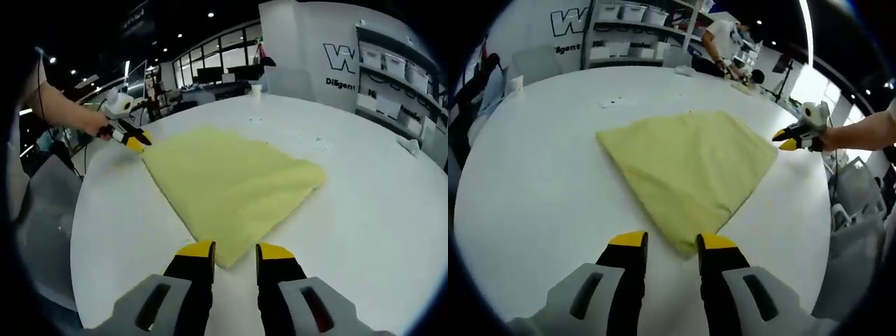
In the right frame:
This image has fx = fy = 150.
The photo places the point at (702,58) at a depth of forty-eight inches.
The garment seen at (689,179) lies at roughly seven inches from the camera.
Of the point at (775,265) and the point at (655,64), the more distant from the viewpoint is the point at (655,64).
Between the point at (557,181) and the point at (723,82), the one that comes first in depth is the point at (557,181).
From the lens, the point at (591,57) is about forty-seven inches away.
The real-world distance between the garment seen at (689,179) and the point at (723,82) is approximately forty-six inches.
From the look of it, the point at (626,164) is seven inches from the camera.
